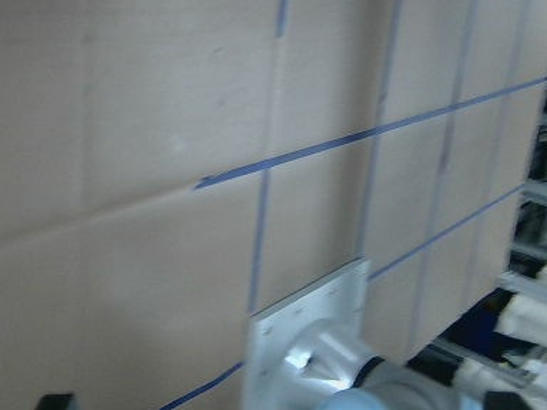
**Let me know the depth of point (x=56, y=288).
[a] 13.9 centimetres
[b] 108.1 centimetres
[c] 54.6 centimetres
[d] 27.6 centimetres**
c

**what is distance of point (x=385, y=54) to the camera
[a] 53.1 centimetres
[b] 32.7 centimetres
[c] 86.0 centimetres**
c

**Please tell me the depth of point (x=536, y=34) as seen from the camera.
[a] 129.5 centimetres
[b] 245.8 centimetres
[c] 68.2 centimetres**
a

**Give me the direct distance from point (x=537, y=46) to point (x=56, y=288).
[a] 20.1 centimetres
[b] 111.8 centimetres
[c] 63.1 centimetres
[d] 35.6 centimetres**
b

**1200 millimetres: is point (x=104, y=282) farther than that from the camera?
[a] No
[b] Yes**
a

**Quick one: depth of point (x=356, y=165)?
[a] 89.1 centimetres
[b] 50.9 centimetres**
a

